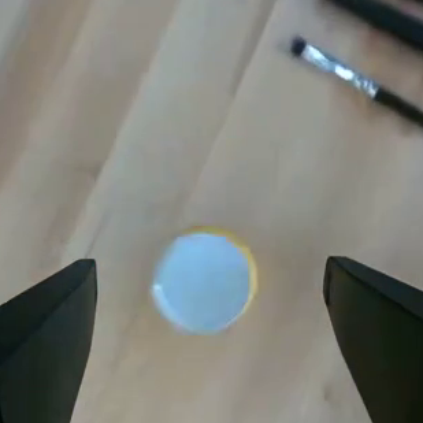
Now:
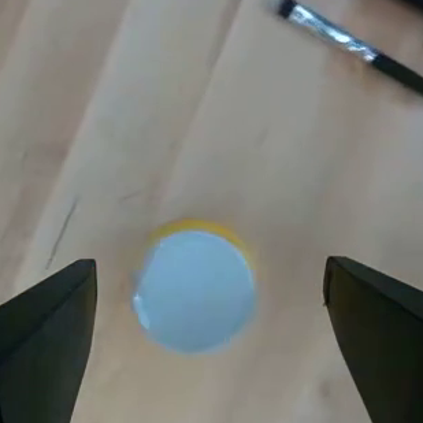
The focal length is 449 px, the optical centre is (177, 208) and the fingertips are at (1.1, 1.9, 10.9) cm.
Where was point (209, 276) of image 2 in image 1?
[216, 267]
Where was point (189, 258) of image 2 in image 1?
[200, 251]
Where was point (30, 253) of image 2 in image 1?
[66, 255]
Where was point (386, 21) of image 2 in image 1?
[388, 60]
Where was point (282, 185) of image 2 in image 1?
[292, 200]
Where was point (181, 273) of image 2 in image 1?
[193, 263]
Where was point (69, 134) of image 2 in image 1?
[104, 153]
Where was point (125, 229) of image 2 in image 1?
[151, 234]
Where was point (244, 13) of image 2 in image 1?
[261, 51]
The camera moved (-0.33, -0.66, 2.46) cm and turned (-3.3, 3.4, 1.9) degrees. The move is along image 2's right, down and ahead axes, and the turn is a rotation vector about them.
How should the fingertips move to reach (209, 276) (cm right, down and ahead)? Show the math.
In image 1: (216, 267)
Lens distortion: small
Without the rotation = (216, 267) rotated by (3.3, -3.4, -1.9) degrees = (191, 240)
Parallax in y = 240 - 276 = -36 px
Pixels from centre = 240 - 208 = 32 px
Depth = (focal length * move down - pixels from centre * move ahead) / parallax = (449 * (-0.66) - 32 * 2.46) / (-36) = (-296.34 - 78.72) / (-36) = -375.06 / (-36) = 10.4 cm
Right of the camera = (x - centre x) * depth / focal length = (209 - 177) * 10.4 / 449 = 0.7 cm
Down from the camera = (y - centre y) * depth / focal length = (276 - 208) * 10.4 / 449 = 1.6 cm
Offset = (right, down, depth) - fingertips = (0.7, 1.6, 10.4) - (1.1, 1.9, 10.9) = (-0.4, -0.3, -0.5) cm
Between the fingers? yes
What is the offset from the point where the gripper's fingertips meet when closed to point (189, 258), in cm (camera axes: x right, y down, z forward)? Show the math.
In image 1: (200, 251)
Lens distortion: small
Without the rotation = (200, 251) rotated by (3.3, -3.4, -1.9) degrees = (174, 225)
Parallax in y = 225 - 258 = -33 px
Pixels from centre = 225 - 208 = 17 px
Depth = (focal length * move down - pixels from centre * move ahead) / parallax = (449 * (-0.66) - 17 * 2.46) / (-33) = (-296.34 - 41.82) / (-33) = -338.16 / (-33) = 10.2 cm
Right of the camera = (x - centre x) * depth / focal length = (189 - 177) * 10.2 / 449 = 0.3 cm
Down from the camera = (y - centre y) * depth / focal length = (258 - 208) * 10.2 / 449 = 1.1 cm
Offset = (right, down, depth) - fingertips = (0.3, 1.1, 10.2) - (1.1, 1.9, 10.9) = (-0.8, -0.8, -0.7) cm
Between the fingers? yes
